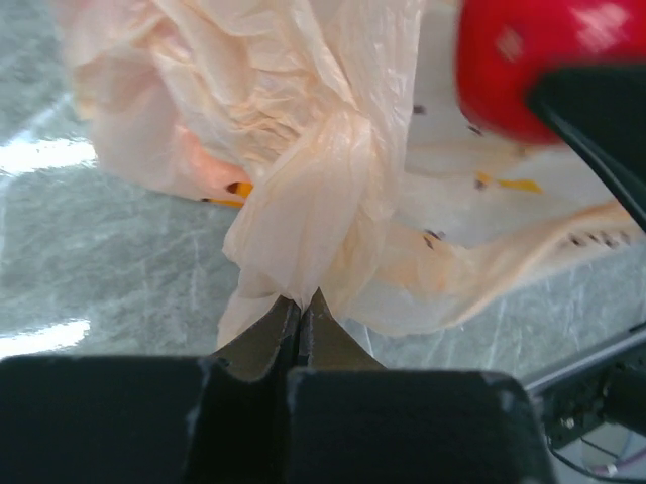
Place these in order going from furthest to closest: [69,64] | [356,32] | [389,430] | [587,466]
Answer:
[587,466], [69,64], [356,32], [389,430]

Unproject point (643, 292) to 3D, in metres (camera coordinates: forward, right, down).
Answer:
(0.461, 0.380, 0.057)

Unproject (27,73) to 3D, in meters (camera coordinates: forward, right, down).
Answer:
(0.208, -0.157, -0.092)

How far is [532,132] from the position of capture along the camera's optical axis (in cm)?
12.8

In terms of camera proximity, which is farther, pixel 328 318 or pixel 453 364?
pixel 453 364

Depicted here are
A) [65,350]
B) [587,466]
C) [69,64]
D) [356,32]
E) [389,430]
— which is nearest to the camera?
[389,430]

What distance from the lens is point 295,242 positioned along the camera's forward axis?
0.132 meters

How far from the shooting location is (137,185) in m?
0.235

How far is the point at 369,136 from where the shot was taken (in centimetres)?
13.0

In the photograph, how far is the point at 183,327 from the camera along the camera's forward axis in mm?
255

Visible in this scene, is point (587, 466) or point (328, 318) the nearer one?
point (328, 318)

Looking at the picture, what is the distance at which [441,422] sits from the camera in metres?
0.031

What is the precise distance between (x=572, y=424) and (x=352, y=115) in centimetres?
45.2

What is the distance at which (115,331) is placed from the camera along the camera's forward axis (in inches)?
9.40

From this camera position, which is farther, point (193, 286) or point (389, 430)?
point (193, 286)

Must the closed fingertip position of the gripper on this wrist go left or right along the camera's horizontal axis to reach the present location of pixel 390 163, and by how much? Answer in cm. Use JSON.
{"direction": "right", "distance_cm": 2.9}

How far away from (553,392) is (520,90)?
38.8 cm

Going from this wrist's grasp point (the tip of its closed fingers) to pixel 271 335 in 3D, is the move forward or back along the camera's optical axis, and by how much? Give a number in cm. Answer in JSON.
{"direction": "back", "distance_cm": 5.5}

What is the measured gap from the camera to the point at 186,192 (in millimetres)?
237

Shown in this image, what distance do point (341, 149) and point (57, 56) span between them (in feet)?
0.612

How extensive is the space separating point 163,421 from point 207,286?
236 millimetres

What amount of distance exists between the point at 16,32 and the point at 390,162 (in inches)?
8.41

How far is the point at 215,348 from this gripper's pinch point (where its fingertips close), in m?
0.142

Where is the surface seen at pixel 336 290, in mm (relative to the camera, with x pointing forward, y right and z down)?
(147, 6, 17)

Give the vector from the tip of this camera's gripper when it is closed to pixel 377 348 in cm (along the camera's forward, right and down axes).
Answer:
(16.7, 5.0, 6.6)

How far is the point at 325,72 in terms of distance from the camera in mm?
136

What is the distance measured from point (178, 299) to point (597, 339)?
44.3 cm
